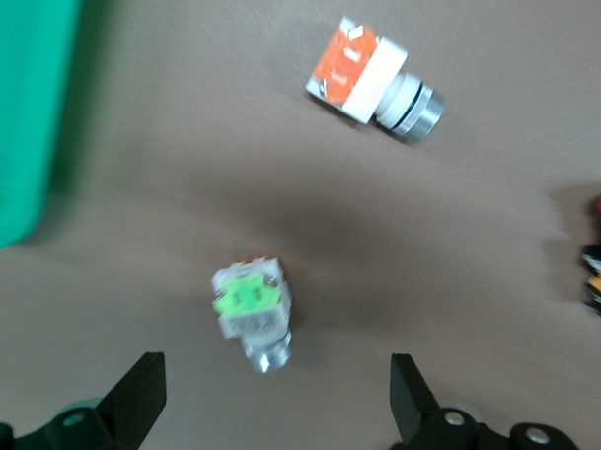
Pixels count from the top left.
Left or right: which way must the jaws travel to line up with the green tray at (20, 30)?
Left, that's it.
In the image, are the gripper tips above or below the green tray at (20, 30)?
The gripper tips appear below the green tray at (20, 30) in the image.
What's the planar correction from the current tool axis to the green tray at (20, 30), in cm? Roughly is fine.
You'd move 13cm left and 15cm up.
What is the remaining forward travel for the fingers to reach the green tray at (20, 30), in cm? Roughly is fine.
4cm more.
